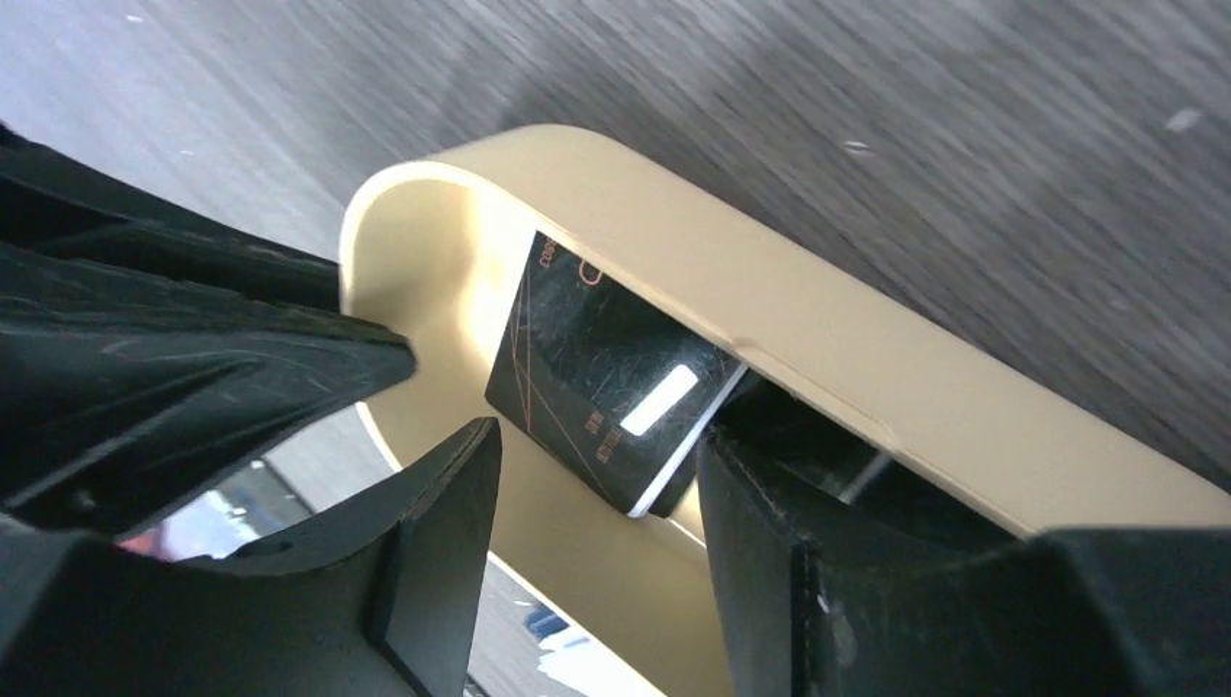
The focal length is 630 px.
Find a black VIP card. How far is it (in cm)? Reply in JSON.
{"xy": [608, 384], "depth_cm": 14.8}
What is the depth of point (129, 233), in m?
0.121
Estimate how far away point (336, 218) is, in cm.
20.5
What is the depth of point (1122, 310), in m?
0.098
